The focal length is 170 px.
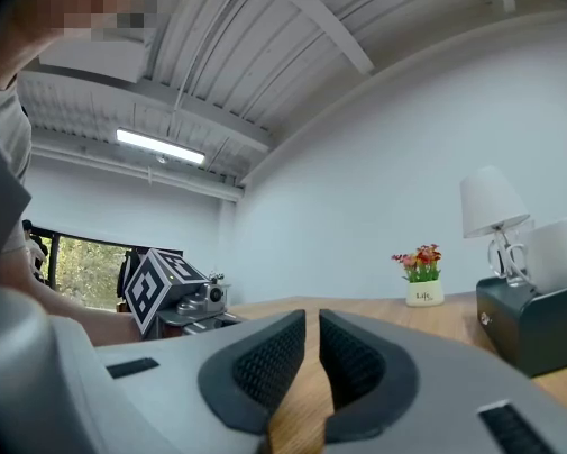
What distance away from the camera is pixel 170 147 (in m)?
1.897

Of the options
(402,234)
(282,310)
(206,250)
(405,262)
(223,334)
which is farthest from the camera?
(206,250)

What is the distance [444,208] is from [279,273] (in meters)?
1.753

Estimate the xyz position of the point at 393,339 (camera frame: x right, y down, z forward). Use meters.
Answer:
(0.047, 0.051, 0.057)

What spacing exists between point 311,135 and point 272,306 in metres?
1.886

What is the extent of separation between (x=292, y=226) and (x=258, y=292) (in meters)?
1.122

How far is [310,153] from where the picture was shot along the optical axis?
181.8 cm

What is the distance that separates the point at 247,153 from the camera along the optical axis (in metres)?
2.956

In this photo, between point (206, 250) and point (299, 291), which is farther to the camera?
point (206, 250)

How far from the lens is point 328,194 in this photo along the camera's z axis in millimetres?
1538

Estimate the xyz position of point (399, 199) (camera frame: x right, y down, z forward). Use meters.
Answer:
(0.799, -0.196, 0.999)

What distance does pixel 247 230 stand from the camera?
2.842m

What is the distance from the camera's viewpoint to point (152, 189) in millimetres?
2940

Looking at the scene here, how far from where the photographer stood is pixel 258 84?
5.546 ft

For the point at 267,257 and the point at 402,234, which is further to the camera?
the point at 267,257

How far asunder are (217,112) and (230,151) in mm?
952

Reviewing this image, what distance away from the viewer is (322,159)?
1650mm

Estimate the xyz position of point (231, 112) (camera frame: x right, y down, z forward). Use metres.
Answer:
(-0.762, -1.588, 2.103)

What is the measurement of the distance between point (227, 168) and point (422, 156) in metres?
3.383

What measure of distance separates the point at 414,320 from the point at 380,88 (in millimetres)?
1842

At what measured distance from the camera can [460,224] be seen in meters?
0.665

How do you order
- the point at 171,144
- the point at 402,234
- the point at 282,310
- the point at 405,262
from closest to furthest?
1. the point at 405,262
2. the point at 282,310
3. the point at 402,234
4. the point at 171,144

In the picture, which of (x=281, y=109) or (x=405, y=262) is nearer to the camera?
(x=405, y=262)
